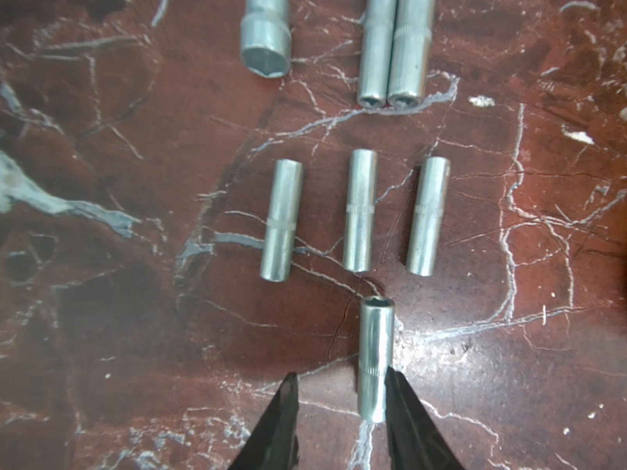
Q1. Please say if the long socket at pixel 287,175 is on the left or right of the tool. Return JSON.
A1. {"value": "left"}

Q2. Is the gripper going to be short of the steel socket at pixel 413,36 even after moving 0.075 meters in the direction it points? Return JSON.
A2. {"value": false}

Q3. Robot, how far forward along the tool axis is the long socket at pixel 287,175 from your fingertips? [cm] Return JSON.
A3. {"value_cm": 3.9}

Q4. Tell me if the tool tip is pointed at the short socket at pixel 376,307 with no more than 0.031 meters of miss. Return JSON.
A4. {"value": true}

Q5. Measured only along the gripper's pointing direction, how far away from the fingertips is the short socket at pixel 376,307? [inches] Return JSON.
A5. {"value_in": 0.9}

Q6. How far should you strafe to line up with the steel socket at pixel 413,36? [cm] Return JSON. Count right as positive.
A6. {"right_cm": 2.6}

